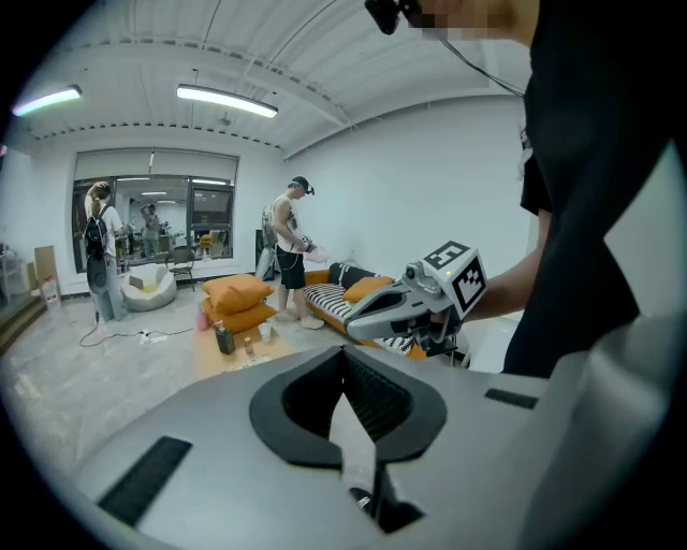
depth reading for pixel (379, 216) = 1.9 m.
the table @ (234, 348) or pixel (220, 147) farther away = Pixel (220, 147).
sensor-to-pixel (224, 228) distance = 3.0 m.
camera-to-pixel (311, 318) distance = 1.8 m.
pixel (280, 158) depth (from camera) = 3.1 m.
pixel (205, 171) distance from lens = 2.4 m.
